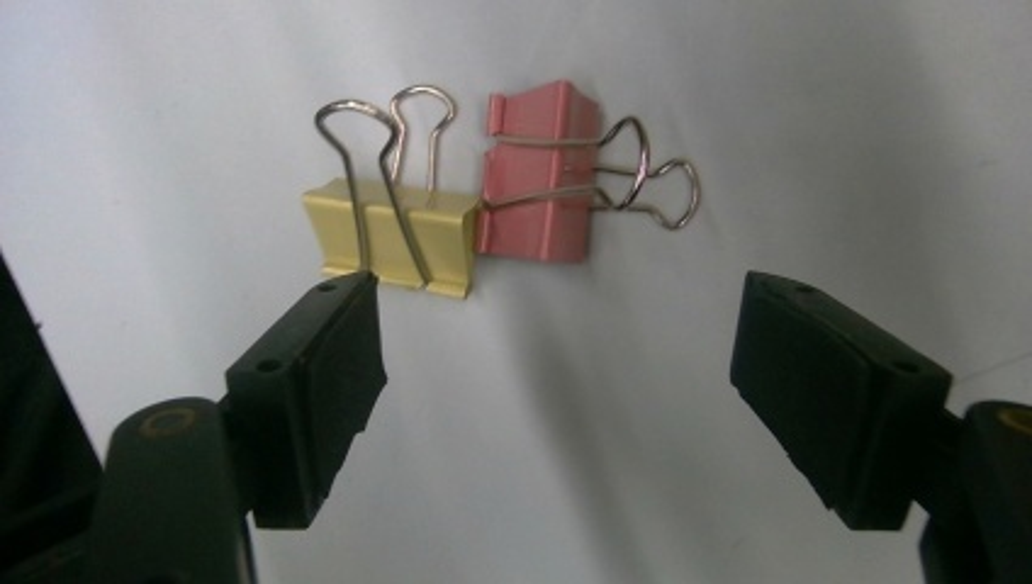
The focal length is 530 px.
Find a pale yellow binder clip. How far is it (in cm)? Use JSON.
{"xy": [402, 239], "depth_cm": 13.2}
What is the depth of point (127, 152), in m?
0.16
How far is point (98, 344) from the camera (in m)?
0.17
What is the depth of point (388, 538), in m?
0.16
